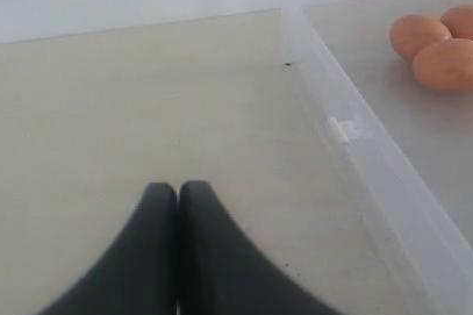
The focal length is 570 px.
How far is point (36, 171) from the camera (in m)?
0.345
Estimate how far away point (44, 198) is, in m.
0.322
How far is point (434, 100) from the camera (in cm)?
36.5
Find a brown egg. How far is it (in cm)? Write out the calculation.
Location: (454, 65)
Endpoints: (454, 38), (454, 91)
Apparent size = 91 - 38 = 53 px
Real size ≈ 3.3 cm
Distance from the camera = focal length * real size / apparent size = 570 * 3.3 / 53 = 35.5 cm
